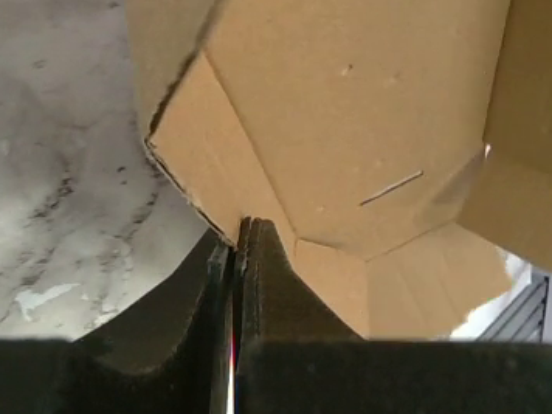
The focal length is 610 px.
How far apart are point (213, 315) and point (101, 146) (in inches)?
4.09

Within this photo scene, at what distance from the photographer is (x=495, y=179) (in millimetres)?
256

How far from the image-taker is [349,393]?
33 mm

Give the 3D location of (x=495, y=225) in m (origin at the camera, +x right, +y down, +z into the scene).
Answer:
(0.095, 0.008, 0.265)

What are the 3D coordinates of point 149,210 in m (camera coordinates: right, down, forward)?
(-0.042, 0.001, 0.200)

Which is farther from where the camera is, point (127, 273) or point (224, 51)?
point (127, 273)

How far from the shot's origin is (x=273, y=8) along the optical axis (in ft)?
0.501

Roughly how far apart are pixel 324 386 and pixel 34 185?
149mm

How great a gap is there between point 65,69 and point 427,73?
0.116 m

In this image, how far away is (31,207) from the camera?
0.165 m

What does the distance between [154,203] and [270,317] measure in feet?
0.403

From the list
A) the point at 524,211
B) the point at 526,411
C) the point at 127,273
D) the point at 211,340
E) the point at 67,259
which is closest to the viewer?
the point at 526,411

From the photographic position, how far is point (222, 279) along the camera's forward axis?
105mm

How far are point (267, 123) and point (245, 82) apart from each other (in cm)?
1.9

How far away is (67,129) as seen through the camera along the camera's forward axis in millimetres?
169

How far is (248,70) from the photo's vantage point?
160 millimetres

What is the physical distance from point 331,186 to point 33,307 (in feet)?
0.344

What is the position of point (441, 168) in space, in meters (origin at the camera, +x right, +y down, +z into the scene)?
(0.067, -0.016, 0.248)

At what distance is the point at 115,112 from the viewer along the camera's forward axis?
0.181 meters

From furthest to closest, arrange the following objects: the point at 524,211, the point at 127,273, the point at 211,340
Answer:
the point at 524,211
the point at 127,273
the point at 211,340

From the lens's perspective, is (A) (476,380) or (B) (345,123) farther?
(B) (345,123)

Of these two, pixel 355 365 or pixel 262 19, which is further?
pixel 262 19

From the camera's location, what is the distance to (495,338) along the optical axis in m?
0.615
